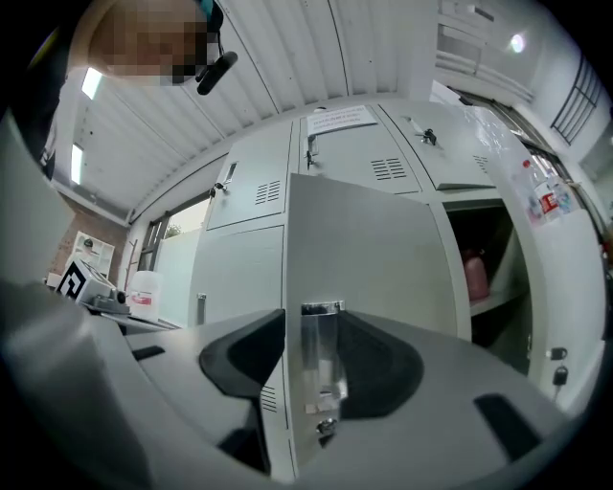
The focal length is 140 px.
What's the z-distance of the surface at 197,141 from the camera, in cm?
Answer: about 134.1 centimetres
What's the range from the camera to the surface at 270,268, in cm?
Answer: about 27.3 centimetres
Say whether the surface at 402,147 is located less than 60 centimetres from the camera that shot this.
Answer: yes
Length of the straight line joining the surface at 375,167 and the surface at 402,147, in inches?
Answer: about 4.2 inches
